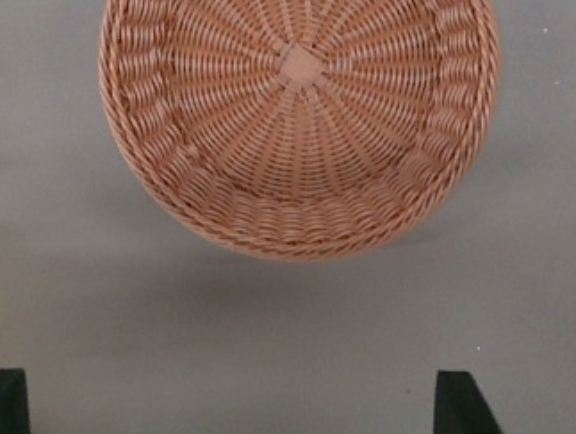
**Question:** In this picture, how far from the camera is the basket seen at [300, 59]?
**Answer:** 53.9 cm

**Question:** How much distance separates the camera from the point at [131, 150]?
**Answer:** 52.2 cm

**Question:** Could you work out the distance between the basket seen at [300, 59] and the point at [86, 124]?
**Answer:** 18.7 cm

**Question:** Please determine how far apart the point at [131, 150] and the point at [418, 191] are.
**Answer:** 22.1 cm

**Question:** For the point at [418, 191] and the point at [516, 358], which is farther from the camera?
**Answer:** the point at [516, 358]

